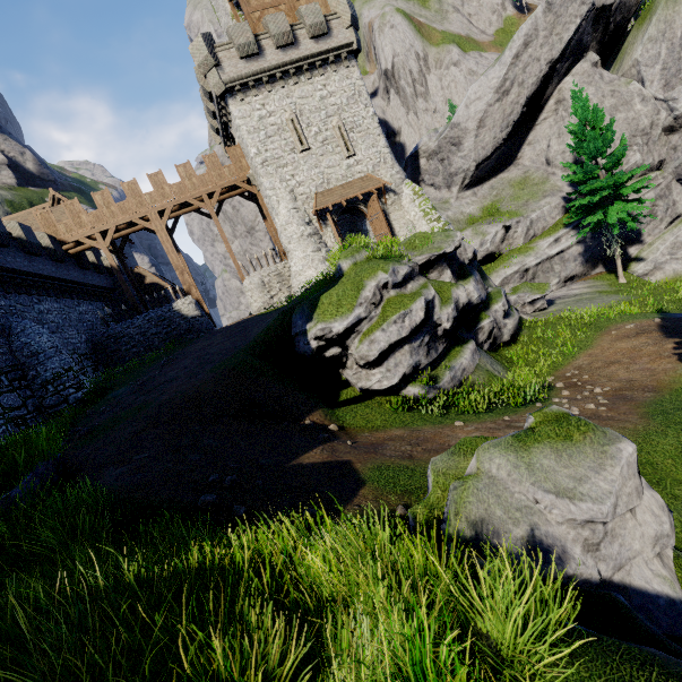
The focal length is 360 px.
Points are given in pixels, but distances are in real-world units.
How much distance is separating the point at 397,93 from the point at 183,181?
37443mm

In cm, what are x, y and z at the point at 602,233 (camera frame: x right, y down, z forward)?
(1999, -818, 2762)

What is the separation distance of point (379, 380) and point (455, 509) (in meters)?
7.97

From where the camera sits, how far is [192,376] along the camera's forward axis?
45.6 feet

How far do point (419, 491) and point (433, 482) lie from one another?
56.4 inches

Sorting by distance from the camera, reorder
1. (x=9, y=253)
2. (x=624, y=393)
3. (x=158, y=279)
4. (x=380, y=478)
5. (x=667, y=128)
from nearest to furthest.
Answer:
(x=380, y=478) → (x=624, y=393) → (x=9, y=253) → (x=667, y=128) → (x=158, y=279)

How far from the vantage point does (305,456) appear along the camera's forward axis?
9050 mm

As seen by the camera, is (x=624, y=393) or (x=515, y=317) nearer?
(x=624, y=393)

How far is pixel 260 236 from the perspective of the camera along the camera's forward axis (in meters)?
57.2

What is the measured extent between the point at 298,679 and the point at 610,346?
1902cm

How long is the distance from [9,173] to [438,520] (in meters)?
103

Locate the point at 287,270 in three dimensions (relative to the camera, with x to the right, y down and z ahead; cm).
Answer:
(-418, -552, 2870)

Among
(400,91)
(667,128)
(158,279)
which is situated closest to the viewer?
(667,128)

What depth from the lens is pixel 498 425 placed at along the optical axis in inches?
427

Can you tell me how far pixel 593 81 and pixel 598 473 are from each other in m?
36.2

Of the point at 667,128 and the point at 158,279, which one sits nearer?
the point at 667,128

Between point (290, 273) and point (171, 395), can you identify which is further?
point (290, 273)

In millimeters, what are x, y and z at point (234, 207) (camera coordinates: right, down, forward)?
(-17272, -21683, 59259)

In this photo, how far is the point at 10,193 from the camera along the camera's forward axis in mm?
69787

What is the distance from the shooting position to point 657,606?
4793mm

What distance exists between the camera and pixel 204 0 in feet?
234

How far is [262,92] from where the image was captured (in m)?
25.0

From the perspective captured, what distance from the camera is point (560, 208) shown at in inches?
1132
